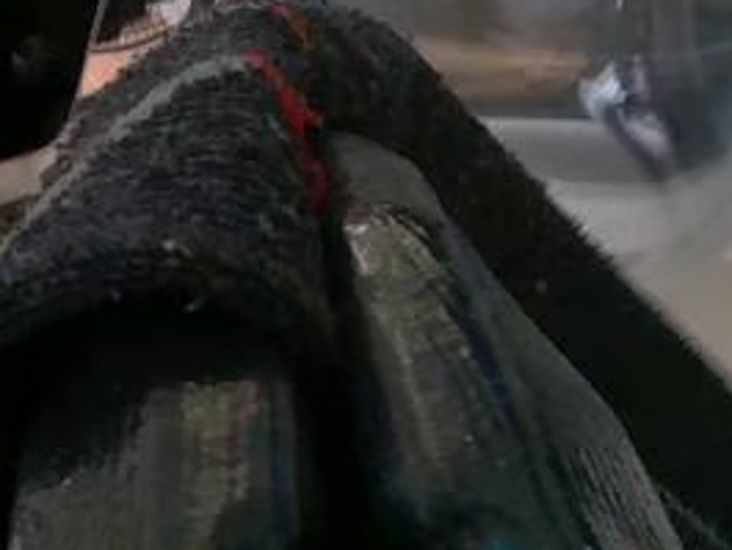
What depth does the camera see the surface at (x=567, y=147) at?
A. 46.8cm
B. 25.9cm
A.
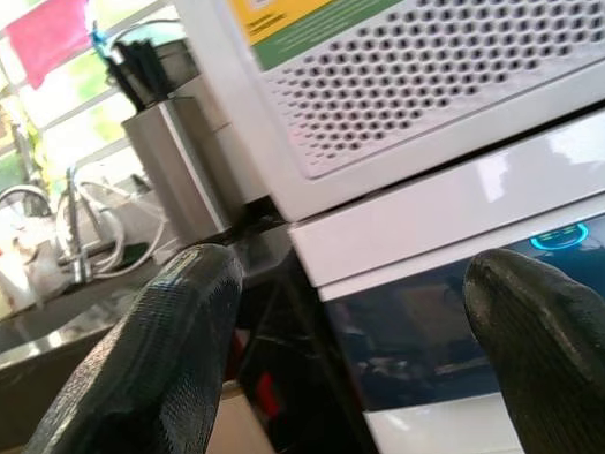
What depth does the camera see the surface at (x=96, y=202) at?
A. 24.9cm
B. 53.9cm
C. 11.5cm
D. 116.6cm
D.
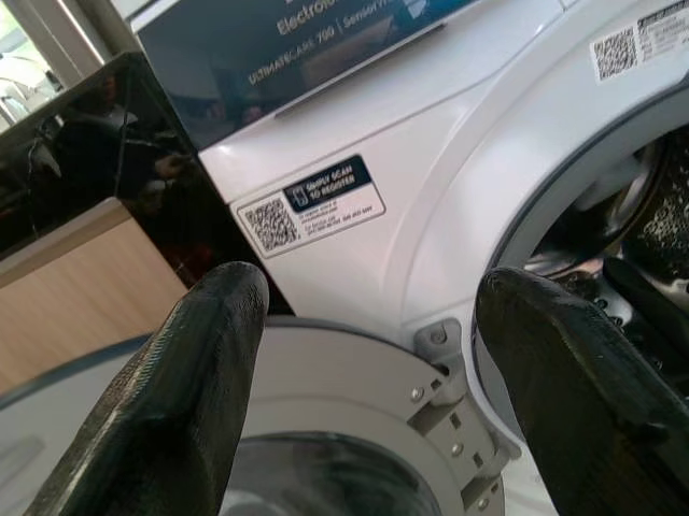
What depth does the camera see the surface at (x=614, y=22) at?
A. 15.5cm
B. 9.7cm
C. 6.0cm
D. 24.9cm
D.
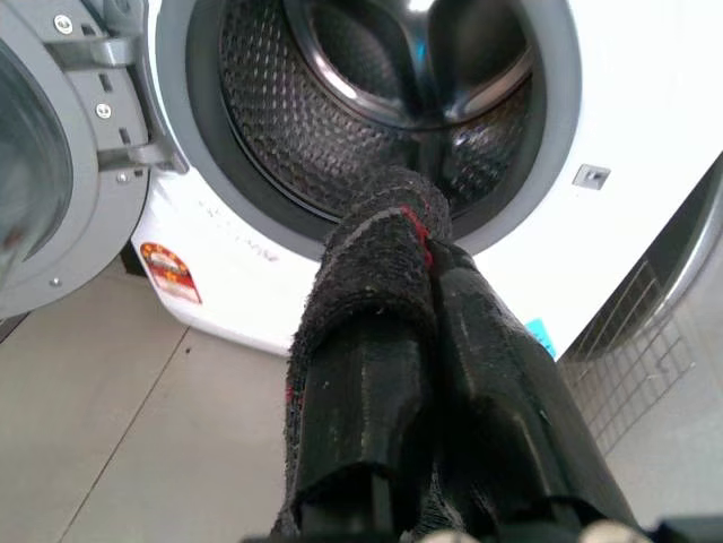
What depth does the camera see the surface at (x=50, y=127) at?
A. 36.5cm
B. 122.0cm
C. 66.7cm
A.
